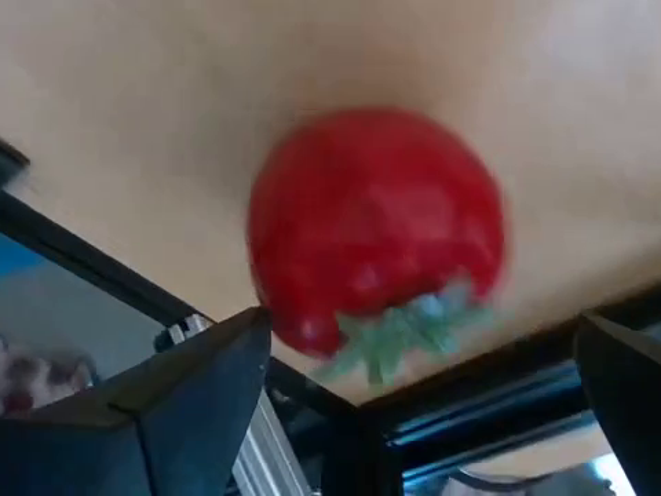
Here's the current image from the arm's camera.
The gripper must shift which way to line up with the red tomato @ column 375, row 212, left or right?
My answer: left.
